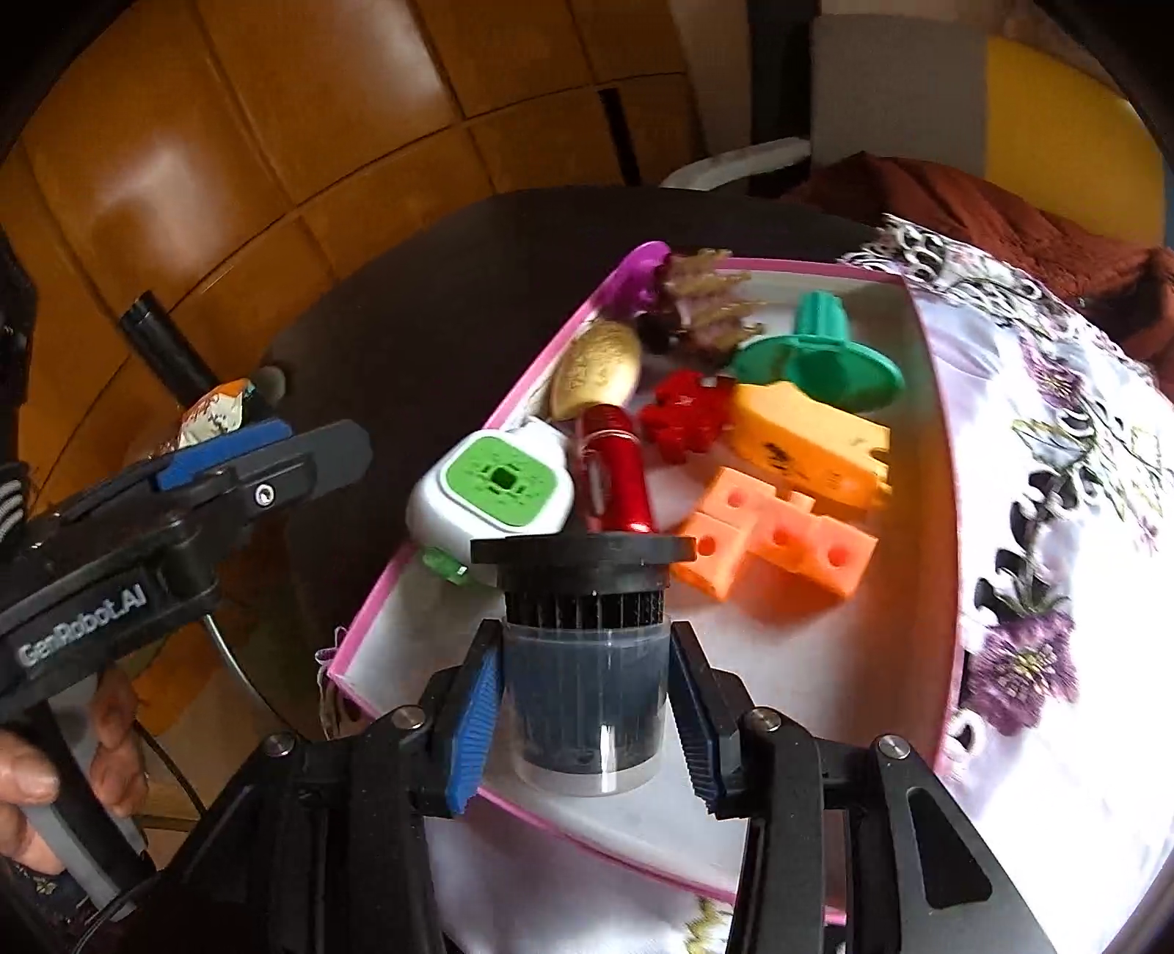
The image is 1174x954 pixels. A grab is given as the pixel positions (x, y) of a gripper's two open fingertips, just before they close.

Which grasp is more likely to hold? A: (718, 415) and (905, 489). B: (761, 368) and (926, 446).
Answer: A

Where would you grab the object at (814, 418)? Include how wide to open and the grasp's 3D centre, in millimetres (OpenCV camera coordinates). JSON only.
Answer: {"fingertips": [[717, 426], [905, 495]], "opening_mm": 86, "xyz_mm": [91, -23, 164]}

